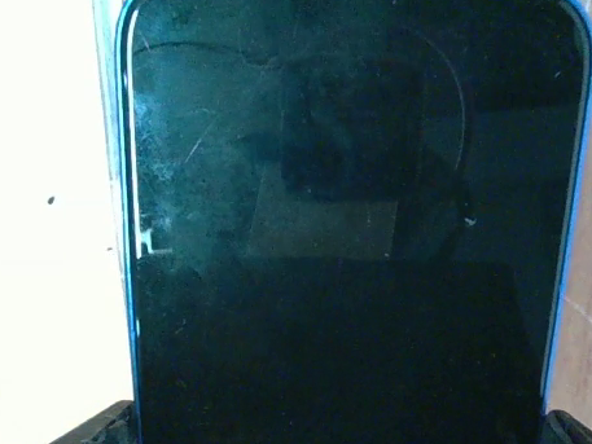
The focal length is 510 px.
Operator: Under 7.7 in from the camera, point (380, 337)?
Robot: yes
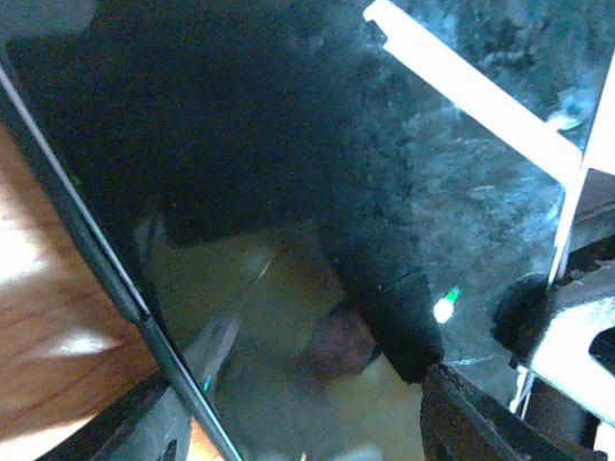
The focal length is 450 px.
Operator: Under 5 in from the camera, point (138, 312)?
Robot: yes
